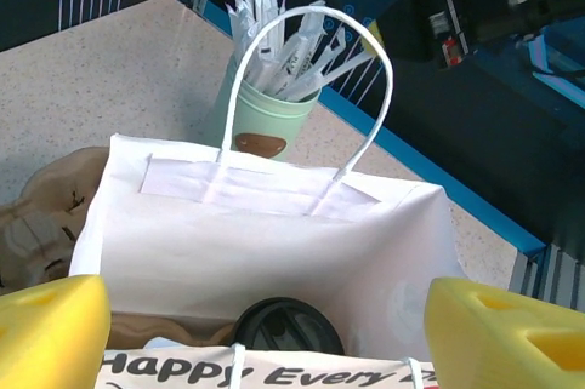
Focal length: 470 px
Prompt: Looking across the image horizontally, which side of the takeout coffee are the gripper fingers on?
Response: left

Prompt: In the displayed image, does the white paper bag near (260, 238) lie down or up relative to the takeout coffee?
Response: up

